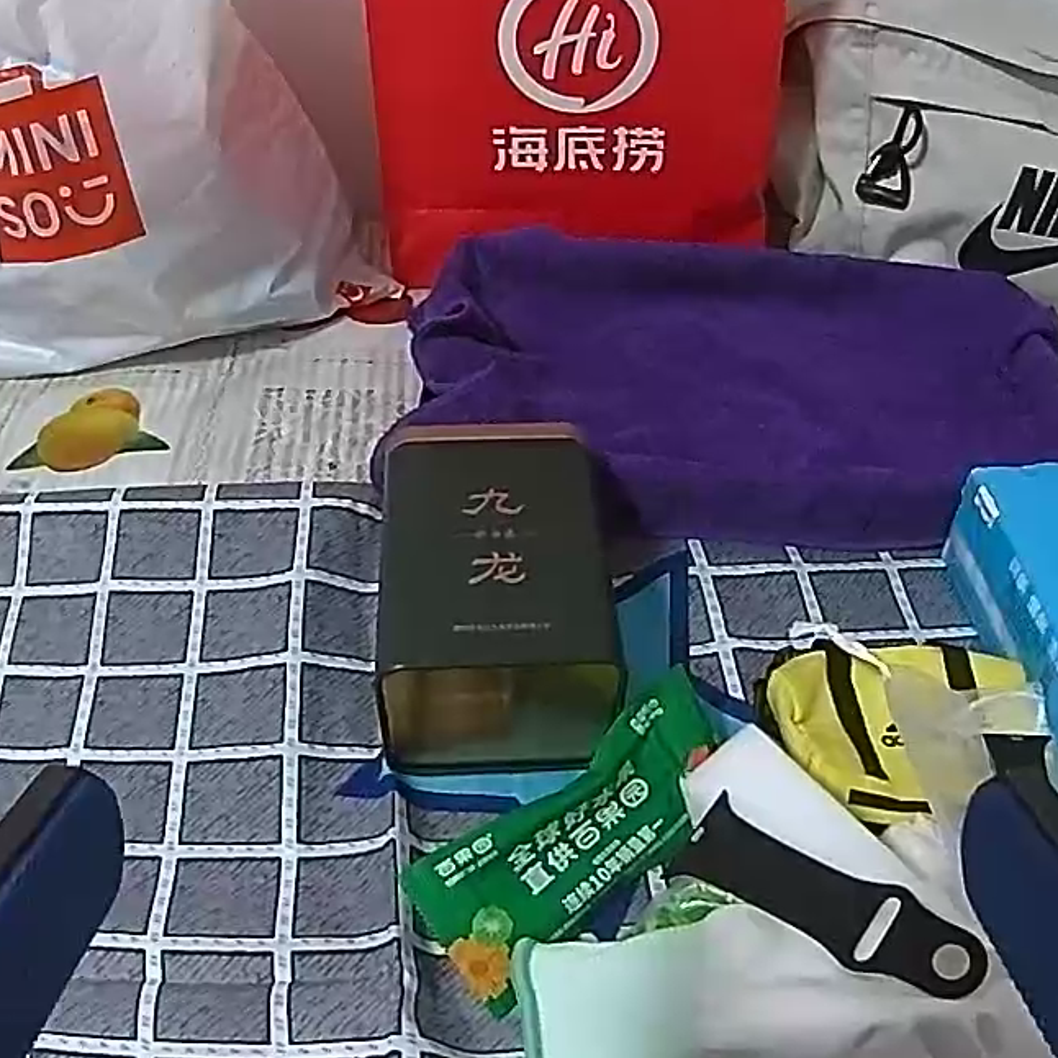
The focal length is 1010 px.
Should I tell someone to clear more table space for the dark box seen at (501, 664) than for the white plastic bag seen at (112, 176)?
no
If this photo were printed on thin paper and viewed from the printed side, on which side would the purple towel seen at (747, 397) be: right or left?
right
